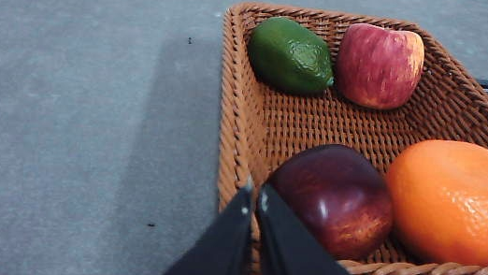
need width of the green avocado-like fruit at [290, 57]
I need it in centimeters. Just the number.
7.9
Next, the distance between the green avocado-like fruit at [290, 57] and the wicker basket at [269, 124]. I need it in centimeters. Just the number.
5.9
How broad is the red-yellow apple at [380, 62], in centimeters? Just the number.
6.7
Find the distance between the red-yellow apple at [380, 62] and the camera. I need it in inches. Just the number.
13.2
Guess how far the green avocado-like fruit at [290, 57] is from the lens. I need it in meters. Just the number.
0.351
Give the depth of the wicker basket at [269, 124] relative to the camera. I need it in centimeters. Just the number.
33.6
